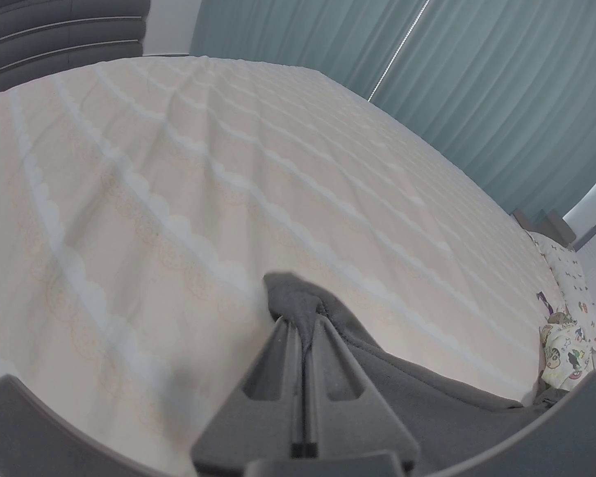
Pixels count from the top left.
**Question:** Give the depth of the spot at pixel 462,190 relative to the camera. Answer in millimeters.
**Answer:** Roughly 604 millimeters.

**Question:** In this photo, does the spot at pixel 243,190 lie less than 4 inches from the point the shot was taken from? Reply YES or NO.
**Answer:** NO.

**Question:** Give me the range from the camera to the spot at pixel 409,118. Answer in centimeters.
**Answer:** Roughly 110.0 centimeters.

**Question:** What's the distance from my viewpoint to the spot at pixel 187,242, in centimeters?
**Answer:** Roughly 14.6 centimeters.

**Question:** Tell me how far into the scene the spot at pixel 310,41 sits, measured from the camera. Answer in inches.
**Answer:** Roughly 40.9 inches.

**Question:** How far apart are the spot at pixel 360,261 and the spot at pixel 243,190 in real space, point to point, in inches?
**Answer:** Roughly 5.2 inches.

